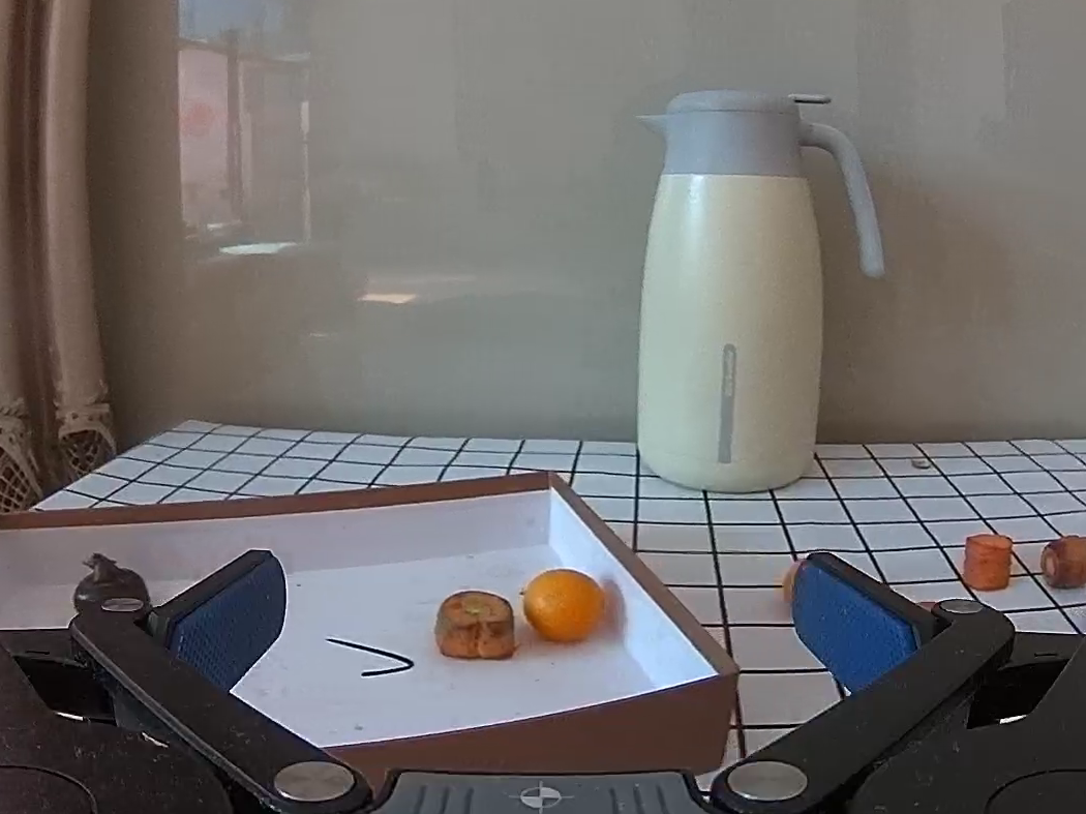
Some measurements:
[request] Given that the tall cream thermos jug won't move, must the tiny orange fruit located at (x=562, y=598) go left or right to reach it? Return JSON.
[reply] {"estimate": "right"}
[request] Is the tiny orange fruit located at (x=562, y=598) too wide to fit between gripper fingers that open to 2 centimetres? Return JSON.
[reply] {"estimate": true}
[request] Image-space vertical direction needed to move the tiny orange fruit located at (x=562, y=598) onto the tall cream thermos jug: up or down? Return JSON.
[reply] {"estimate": "up"}
